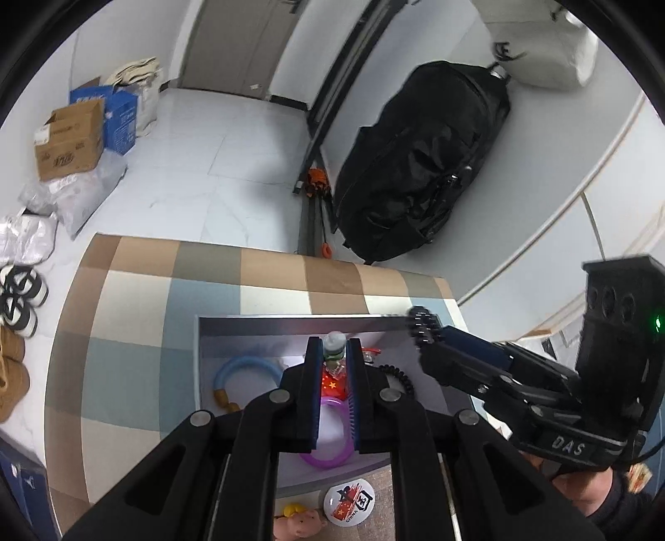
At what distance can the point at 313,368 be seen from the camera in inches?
3.74

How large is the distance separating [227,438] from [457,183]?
450 millimetres

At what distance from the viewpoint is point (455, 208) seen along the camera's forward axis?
45.5 cm

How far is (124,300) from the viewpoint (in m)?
0.154

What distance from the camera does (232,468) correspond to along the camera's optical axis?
1.84 inches

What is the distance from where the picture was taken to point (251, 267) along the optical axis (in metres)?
0.231

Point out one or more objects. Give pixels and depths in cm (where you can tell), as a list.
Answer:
- small pale trinket (335, 343): 12.4 cm
- open grey box (291, 323): 15.1 cm
- checked tablecloth (125, 333): 14.2 cm
- blue ring (245, 368)
- round flag badge (349, 504): 13.2 cm
- purple ring (328, 458)

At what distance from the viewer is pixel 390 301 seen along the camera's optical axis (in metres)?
0.280

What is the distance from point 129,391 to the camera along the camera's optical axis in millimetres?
122

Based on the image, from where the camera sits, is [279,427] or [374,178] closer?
[279,427]

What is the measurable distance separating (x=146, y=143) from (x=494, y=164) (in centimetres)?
139.5

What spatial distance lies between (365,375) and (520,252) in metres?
0.402

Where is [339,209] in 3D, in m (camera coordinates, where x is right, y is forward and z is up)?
(0.018, 0.559, 0.168)

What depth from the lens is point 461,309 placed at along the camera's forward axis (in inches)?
18.74

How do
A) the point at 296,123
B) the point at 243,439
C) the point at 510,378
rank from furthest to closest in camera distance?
the point at 296,123 > the point at 510,378 > the point at 243,439

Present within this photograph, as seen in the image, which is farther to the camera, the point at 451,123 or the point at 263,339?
the point at 451,123

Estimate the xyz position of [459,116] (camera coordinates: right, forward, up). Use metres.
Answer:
(0.192, 0.291, 0.253)

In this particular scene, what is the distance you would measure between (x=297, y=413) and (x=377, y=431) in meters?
0.026
